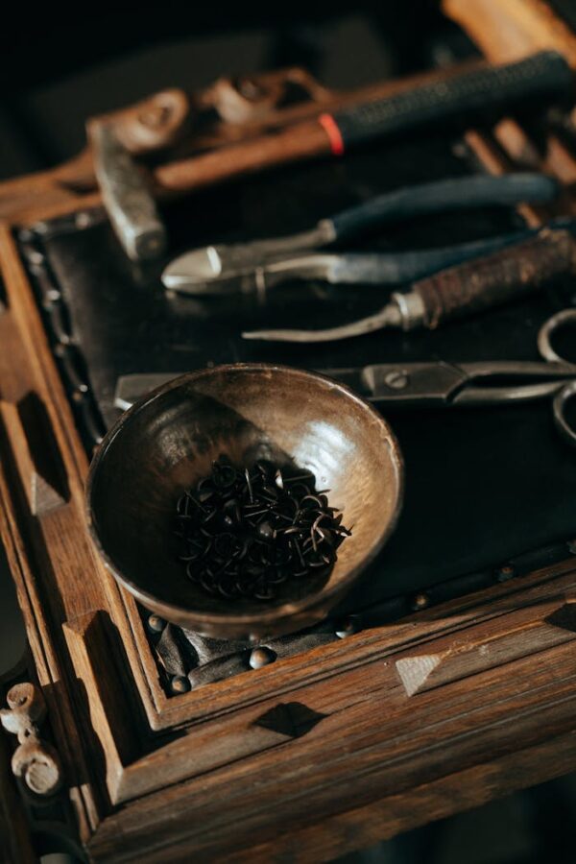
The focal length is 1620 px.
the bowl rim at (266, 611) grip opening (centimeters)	11
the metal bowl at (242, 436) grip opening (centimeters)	12
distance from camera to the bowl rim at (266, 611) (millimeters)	566
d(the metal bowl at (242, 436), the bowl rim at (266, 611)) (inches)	4
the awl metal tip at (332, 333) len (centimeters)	7
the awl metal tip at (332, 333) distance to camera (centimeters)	69
